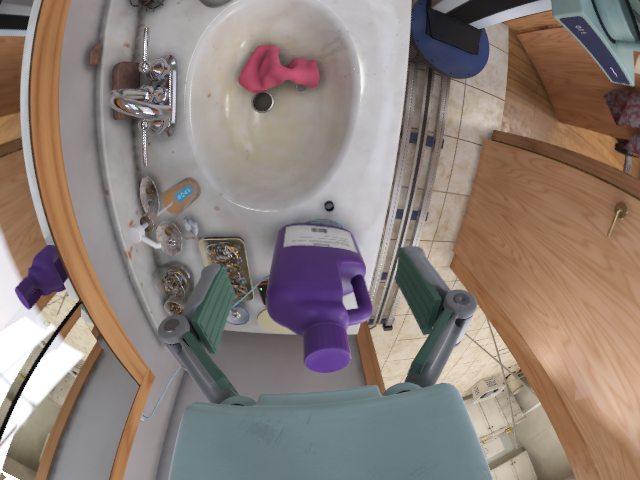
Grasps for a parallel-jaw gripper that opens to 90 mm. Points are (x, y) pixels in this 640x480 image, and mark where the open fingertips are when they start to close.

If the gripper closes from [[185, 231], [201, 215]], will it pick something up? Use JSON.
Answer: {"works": true}

